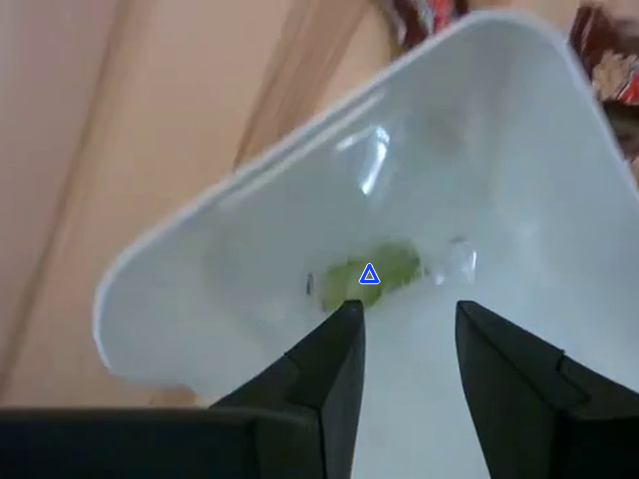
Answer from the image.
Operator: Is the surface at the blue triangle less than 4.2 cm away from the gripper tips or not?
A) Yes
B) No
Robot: B) No
